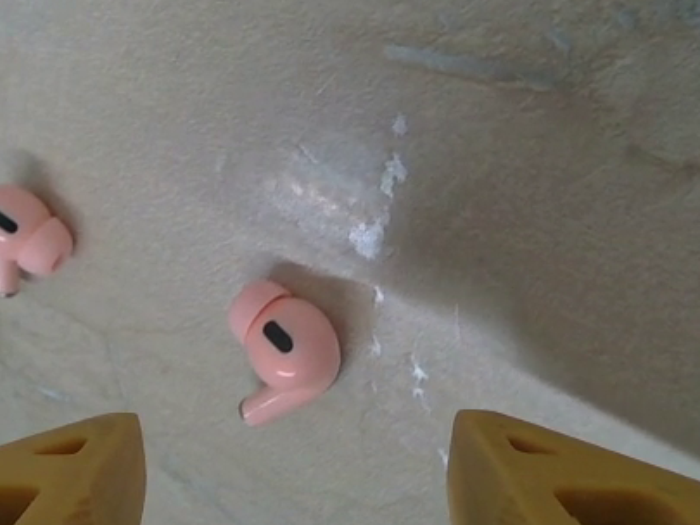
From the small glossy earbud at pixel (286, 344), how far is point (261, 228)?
2.2 centimetres.
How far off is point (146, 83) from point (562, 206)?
7.6 centimetres.
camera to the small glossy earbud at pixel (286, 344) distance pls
11.5 centimetres.
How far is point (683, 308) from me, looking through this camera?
9.5 centimetres.
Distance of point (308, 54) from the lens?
10.5 centimetres.
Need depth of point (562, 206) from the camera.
9.6 centimetres.
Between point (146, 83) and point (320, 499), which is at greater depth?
Point (320, 499).
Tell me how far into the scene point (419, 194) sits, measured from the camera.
10.6 centimetres.
